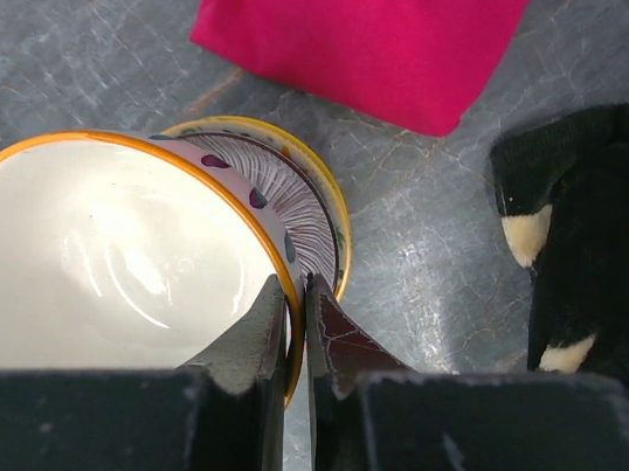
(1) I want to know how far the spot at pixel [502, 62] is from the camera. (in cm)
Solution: Maybe 25 centimetres.
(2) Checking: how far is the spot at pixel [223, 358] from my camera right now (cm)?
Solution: It's about 8 centimetres away.
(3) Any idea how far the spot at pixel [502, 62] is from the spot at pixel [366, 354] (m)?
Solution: Around 0.23 metres.
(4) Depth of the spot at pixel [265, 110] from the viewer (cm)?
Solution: About 27 centimetres.
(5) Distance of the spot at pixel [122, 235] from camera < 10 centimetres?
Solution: No
